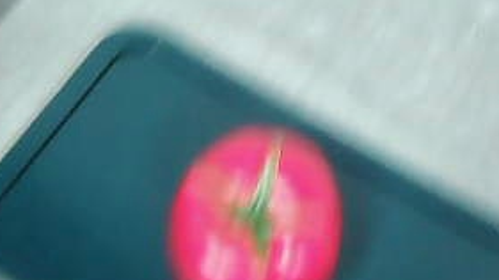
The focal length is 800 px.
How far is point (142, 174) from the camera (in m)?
0.405
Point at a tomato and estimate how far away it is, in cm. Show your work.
Pixel: (258, 208)
Edges: (169, 226), (341, 226)
Size in pixels = 341 − 169 = 172 px
Real size ≈ 7.4 cm
Distance from the camera = focal length × real size / size in pixels = 800 × 7.4 / 172 = 34.4 cm
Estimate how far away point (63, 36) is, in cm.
43.5
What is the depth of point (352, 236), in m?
0.394
